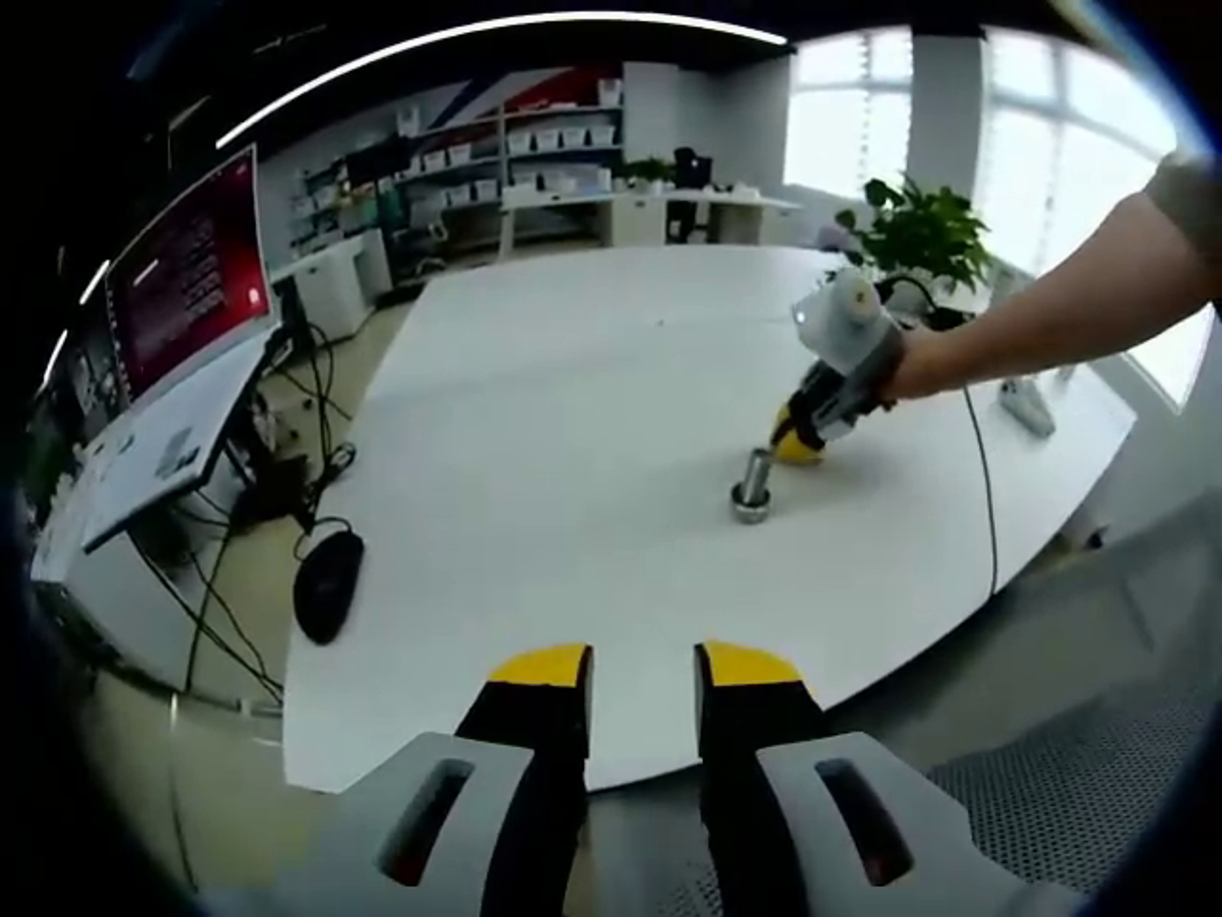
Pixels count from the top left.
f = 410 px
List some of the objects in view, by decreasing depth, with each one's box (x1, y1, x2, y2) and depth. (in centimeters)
white storage bin: [590, 124, 615, 147]; 375.5 cm
white storage bin: [535, 128, 559, 151]; 364.1 cm
white storage bin: [508, 132, 531, 155]; 360.1 cm
green potted plant: [615, 157, 676, 185]; 267.0 cm
white cabinet: [609, 195, 666, 246]; 261.4 cm
green potted plant: [834, 178, 991, 308]; 64.3 cm
silver metal bolt: [729, 449, 771, 523]; 33.5 cm
black computer mouse: [294, 531, 365, 646]; 26.0 cm

